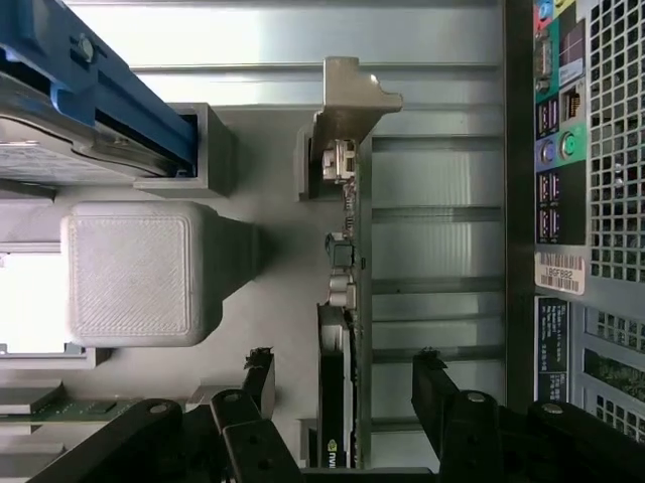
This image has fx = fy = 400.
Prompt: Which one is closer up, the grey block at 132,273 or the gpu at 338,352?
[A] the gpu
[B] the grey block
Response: B

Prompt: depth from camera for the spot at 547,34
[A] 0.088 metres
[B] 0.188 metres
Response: B

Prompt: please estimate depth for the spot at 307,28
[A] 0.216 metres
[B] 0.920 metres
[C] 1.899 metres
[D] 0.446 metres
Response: A

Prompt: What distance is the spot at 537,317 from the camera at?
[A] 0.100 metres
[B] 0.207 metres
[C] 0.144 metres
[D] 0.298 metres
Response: B

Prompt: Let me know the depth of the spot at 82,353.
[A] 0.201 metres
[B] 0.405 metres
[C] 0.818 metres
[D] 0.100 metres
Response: A

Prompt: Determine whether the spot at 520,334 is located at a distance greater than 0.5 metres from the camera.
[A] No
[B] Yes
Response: A

